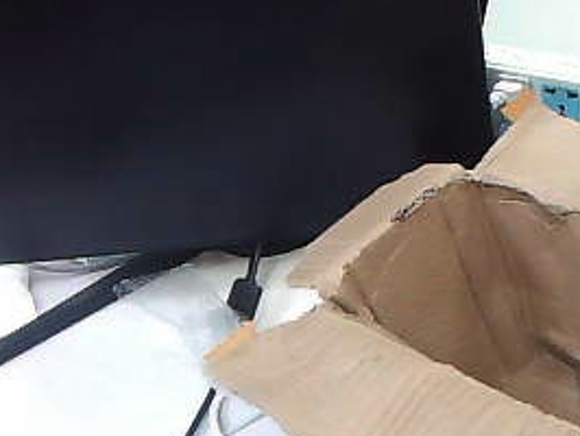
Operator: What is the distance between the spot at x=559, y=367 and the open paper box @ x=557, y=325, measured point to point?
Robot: Just about 3 cm.
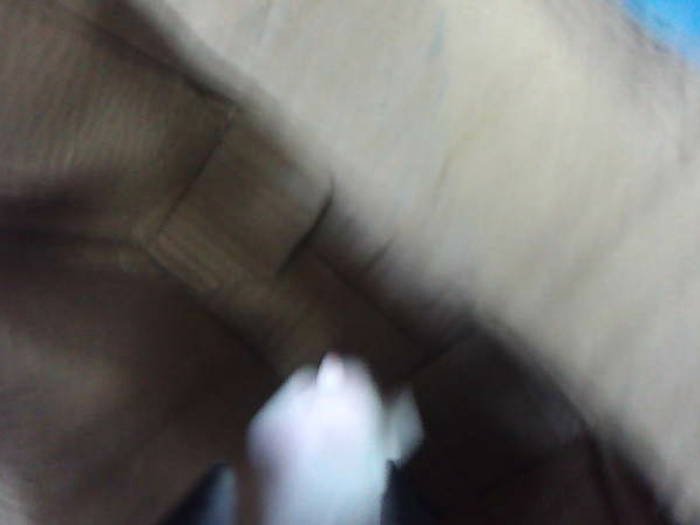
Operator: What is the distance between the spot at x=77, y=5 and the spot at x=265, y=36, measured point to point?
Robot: Just about 7 cm.
